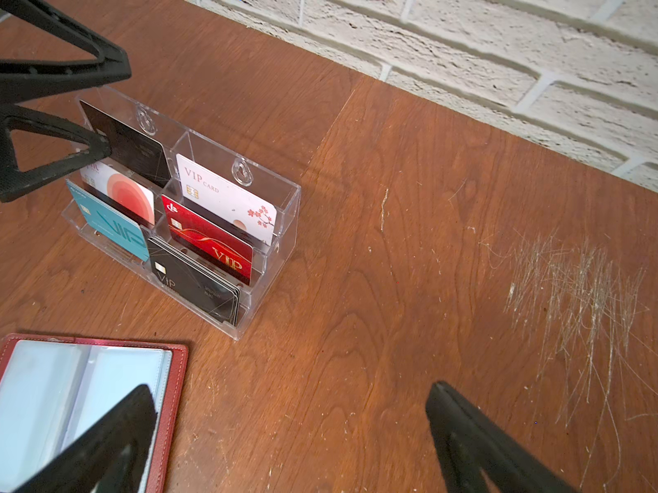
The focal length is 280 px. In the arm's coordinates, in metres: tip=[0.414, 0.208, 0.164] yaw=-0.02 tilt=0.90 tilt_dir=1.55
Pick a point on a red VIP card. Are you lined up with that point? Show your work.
Red VIP card: at (211, 248)
Where the gripper would land if lowered straight down: (287, 386)
Error right in the image ≈ -0.062 m
Error up in the image ≈ 0.099 m
Image right, in the arm's axes = (cos(yaw), sin(yaw)) = (cos(-0.02), sin(-0.02)) = (1.000, -0.020)
Image up, in the arm's axes = (-sin(yaw), cos(yaw)) = (0.020, 1.000)
Move = error right * image right + error up * image up = -0.062 * (1.000, -0.020) + 0.099 * (0.020, 1.000) = (-0.060, 0.100) m
Goal = tip + move = (0.414, 0.208) + (-0.060, 0.100) = (0.354, 0.308) m
Length of the move = sqrt((-0.060)^2 + 0.100^2) = 0.117 m
Lined up (within 0.02 m)? 0.117 >= 0.02, so no
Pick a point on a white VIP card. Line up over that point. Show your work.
White VIP card: at (228, 200)
Where the gripper would land if lowered straight down: (287, 386)
Error right in the image ≈ -0.042 m
Error up in the image ≈ 0.118 m
Image right, in the arm's axes = (cos(yaw), sin(yaw)) = (cos(-0.02), sin(-0.02)) = (1.000, -0.020)
Image up, in the arm's axes = (-sin(yaw), cos(yaw)) = (0.020, 1.000)
Move = error right * image right + error up * image up = -0.042 * (1.000, -0.020) + 0.118 * (0.020, 1.000) = (-0.040, 0.119) m
Goal = tip + move = (0.414, 0.208) + (-0.040, 0.119) = (0.374, 0.327) m
Length of the move = sqrt((-0.040)^2 + 0.119^2) = 0.126 m
Lined up before moving (within 0.02 m)? 0.126 >= 0.02, so no
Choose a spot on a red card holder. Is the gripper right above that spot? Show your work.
Red card holder: at (176, 383)
Where the gripper would land if lowered straight down: (287, 386)
Error right in the image ≈ -0.091 m
Error up in the image ≈ 0.003 m
Image right, in the arm's axes = (cos(yaw), sin(yaw)) = (cos(-0.02), sin(-0.02)) = (1.000, -0.020)
Image up, in the arm's axes = (-sin(yaw), cos(yaw)) = (0.020, 1.000)
Move = error right * image right + error up * image up = -0.091 * (1.000, -0.020) + 0.003 * (0.020, 1.000) = (-0.091, 0.005) m
Goal = tip + move = (0.414, 0.208) + (-0.091, 0.005) = (0.323, 0.213) m
Length of the move = sqrt((-0.091)^2 + 0.005^2) = 0.091 m
Lined up (within 0.02 m)? 0.091 >= 0.02, so no
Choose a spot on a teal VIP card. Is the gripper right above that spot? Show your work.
Teal VIP card: at (113, 226)
Where the gripper would land if lowered straight down: (287, 386)
Error right in the image ≈ -0.157 m
Error up in the image ≈ 0.125 m
Image right, in the arm's axes = (cos(yaw), sin(yaw)) = (cos(-0.02), sin(-0.02)) = (1.000, -0.020)
Image up, in the arm's axes = (-sin(yaw), cos(yaw)) = (0.020, 1.000)
Move = error right * image right + error up * image up = -0.157 * (1.000, -0.020) + 0.125 * (0.020, 1.000) = (-0.154, 0.128) m
Goal = tip + move = (0.414, 0.208) + (-0.154, 0.128) = (0.260, 0.336) m
Length of the move = sqrt((-0.154)^2 + 0.128^2) = 0.200 m
Lined up (within 0.02 m)? 0.200 >= 0.02, so no
